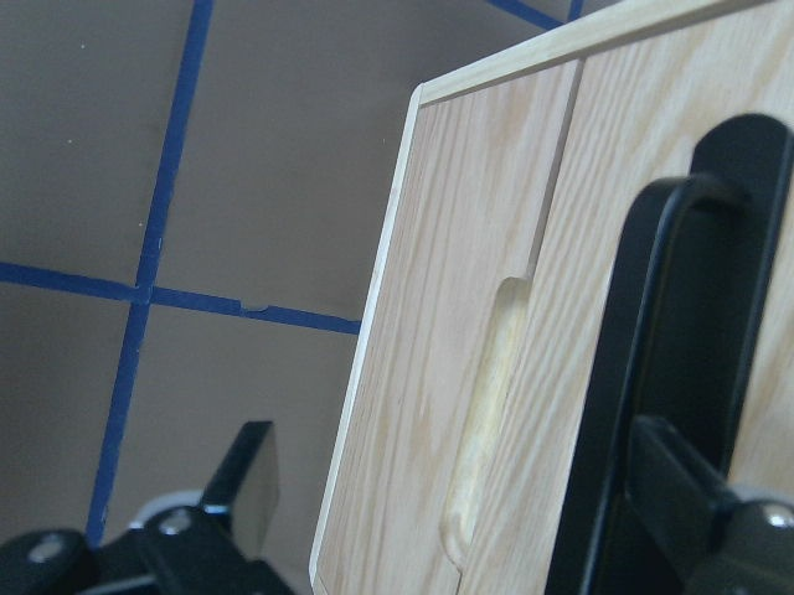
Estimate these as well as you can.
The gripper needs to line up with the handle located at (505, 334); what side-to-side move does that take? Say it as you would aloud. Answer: Three centimetres to the right.
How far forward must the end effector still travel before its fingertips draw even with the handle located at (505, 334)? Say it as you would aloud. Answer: Ten centimetres.
